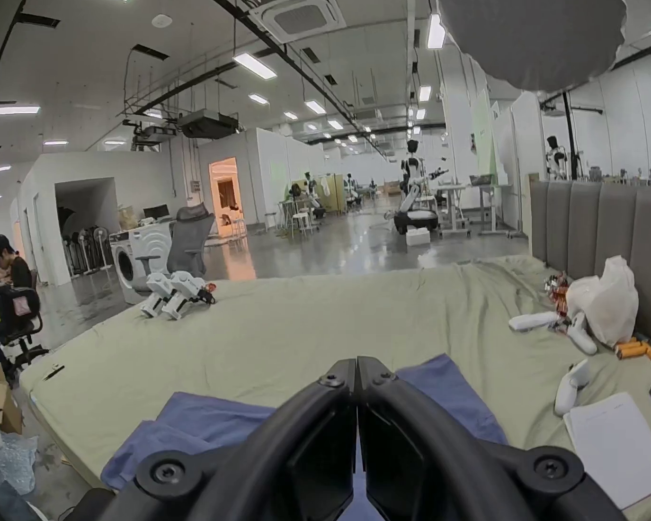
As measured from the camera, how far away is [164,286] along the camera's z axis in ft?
3.756

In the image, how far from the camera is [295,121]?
7.546m

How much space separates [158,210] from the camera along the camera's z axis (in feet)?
22.188

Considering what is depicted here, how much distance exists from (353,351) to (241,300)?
0.654 meters

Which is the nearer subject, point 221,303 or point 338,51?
point 221,303

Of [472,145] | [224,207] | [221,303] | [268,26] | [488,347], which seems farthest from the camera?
[224,207]

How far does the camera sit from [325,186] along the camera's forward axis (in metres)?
7.558

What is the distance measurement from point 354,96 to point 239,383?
28.522ft

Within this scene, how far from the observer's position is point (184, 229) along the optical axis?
2368 mm

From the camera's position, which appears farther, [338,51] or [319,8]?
[338,51]

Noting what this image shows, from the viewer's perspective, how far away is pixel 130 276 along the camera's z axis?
2527 millimetres

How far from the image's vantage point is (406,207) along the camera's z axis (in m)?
4.171

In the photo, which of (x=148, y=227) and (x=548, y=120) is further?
(x=548, y=120)

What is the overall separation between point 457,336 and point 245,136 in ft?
26.158

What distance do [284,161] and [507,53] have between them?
24.719 ft

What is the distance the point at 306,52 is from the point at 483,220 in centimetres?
644.2

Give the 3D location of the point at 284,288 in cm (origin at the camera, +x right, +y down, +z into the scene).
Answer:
(-18.7, 12.8, 121.1)

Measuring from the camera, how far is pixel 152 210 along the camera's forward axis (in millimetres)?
6590

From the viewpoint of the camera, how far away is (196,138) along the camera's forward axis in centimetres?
719.2

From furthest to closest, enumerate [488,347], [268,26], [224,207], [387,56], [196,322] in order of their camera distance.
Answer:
[224,207]
[387,56]
[268,26]
[196,322]
[488,347]

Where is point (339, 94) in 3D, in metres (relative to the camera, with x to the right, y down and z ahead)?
(0.303, -5.200, 7.412)

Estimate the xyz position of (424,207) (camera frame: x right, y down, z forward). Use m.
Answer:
(1.822, -0.969, 4.654)

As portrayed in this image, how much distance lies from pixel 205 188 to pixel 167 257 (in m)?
6.145
